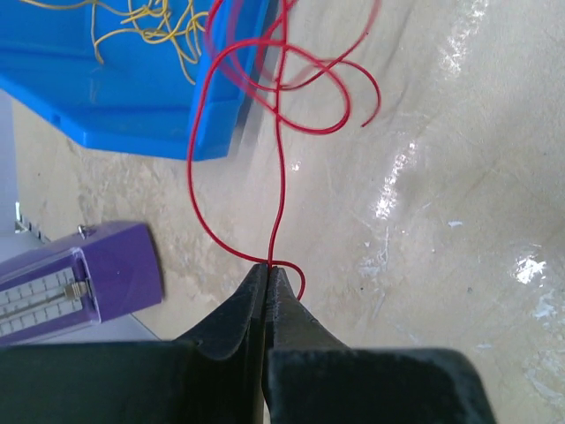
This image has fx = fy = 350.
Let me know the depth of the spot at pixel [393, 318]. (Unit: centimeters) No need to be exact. 25cm.
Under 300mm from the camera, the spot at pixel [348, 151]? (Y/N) Y.
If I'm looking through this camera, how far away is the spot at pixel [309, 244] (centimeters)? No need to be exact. 27cm.
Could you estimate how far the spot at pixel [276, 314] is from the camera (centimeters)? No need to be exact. 9cm.
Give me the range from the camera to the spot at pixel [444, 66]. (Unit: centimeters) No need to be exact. 19cm.
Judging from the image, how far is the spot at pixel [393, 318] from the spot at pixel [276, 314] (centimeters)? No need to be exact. 18cm.
